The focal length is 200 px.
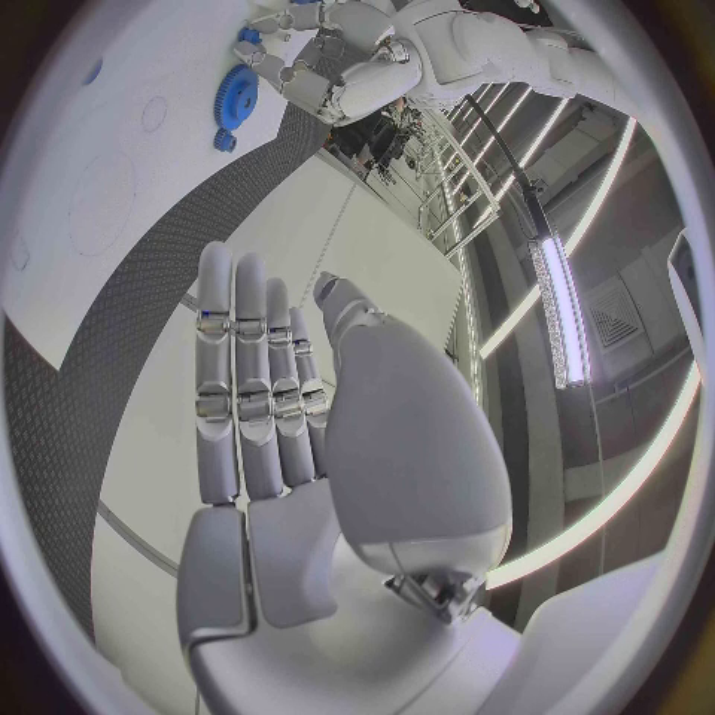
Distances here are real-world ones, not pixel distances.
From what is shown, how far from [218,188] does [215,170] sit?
0.031m

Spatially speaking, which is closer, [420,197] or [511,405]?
[511,405]

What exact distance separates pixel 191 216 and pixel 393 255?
1.017 m

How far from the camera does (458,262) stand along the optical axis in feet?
7.518

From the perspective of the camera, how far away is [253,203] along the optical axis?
337mm

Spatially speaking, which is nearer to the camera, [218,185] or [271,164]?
[218,185]

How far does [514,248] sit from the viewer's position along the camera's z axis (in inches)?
72.73

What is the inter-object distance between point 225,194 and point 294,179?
31.78 inches

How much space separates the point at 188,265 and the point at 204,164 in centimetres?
12.0

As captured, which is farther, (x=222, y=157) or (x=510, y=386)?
(x=510, y=386)

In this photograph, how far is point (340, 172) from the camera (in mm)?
897

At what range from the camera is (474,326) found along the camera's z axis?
1983mm

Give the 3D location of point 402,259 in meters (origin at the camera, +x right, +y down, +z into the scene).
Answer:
(0.294, -0.438, 1.060)

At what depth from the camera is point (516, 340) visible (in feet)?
5.717

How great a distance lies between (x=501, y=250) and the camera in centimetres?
202.0

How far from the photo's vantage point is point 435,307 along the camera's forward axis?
3.844 feet

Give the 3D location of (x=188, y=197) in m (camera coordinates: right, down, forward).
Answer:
(-0.179, -0.141, 0.150)

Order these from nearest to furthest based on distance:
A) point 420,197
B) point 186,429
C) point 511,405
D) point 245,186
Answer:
1. point 245,186
2. point 186,429
3. point 511,405
4. point 420,197

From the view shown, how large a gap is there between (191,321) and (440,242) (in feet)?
9.396

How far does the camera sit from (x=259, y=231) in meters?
0.815

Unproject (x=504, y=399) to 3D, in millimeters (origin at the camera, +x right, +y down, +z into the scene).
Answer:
(1609, 361, 1727)

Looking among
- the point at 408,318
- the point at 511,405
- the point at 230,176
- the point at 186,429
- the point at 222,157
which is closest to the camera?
the point at 222,157

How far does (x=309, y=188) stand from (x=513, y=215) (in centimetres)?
272.2
